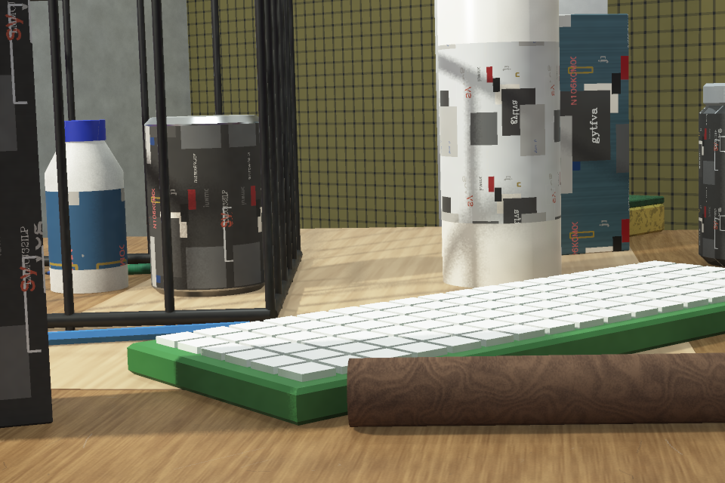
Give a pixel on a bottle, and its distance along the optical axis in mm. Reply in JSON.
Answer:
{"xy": [89, 212], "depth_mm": 827}

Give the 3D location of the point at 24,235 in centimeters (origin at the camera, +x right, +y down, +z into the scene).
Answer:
(-12.6, -0.2, 48.7)

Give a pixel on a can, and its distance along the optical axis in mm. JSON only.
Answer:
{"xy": [208, 204], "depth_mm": 793}

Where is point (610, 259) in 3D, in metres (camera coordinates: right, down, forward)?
(0.175, 0.013, 0.924)

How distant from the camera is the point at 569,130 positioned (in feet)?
3.111

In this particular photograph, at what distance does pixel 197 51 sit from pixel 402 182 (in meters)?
0.920

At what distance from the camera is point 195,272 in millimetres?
797

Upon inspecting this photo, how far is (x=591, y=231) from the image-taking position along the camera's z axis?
961 millimetres

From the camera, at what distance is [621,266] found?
30.01 inches

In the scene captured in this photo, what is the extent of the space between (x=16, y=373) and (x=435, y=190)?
10.575 ft

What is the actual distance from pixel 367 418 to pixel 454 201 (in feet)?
1.186

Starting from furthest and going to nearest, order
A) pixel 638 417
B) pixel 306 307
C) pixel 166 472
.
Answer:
pixel 306 307 > pixel 638 417 > pixel 166 472

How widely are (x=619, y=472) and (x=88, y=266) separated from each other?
49.1 cm

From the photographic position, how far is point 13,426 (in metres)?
0.494

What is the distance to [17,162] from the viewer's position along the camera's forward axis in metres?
0.484

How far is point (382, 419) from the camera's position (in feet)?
1.536

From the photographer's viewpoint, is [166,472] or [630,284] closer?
[166,472]

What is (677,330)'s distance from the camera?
612 millimetres

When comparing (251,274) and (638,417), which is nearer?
(638,417)
